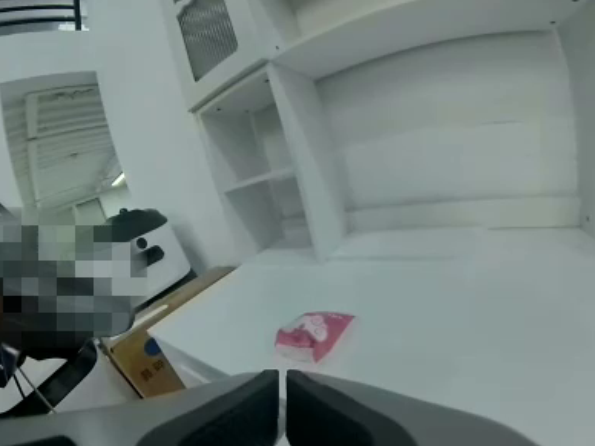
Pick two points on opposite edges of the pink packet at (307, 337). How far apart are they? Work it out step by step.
Actual size ≈ 9.5 cm
Edge pixels: (275, 337), (341, 337)
Size in pixels = 341 − 275 = 66 px
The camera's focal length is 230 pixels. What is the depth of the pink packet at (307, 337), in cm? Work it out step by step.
Distance = focal length × actual size / size in pixels = 230 × 9.5 / 66 = 33.1 cm
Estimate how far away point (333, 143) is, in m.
0.67
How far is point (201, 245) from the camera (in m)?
1.30
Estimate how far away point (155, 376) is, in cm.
74.2
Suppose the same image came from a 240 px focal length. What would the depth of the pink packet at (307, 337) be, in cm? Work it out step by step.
Distance = focal length × actual size / size in pixels = 240 × 9.5 / 66 = 34.5 cm
